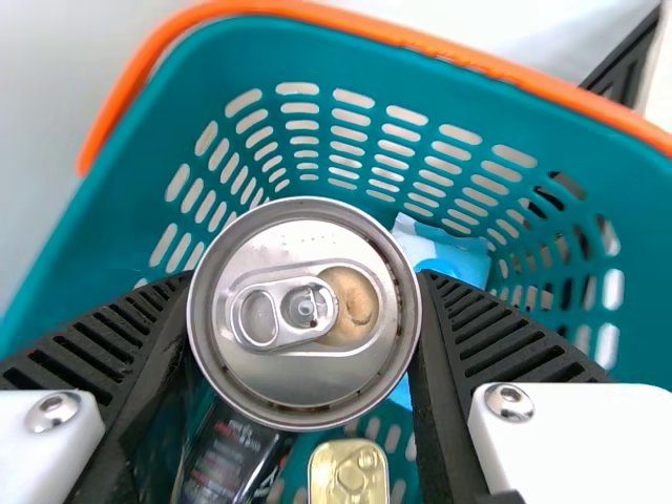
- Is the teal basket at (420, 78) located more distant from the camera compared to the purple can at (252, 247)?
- Yes.
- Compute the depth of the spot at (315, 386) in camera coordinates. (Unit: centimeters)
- 9.9 cm.
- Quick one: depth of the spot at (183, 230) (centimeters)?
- 23.4 cm.
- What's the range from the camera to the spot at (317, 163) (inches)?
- 12.8 in.
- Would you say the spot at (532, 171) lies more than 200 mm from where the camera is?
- Yes.
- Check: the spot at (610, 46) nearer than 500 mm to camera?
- Yes.
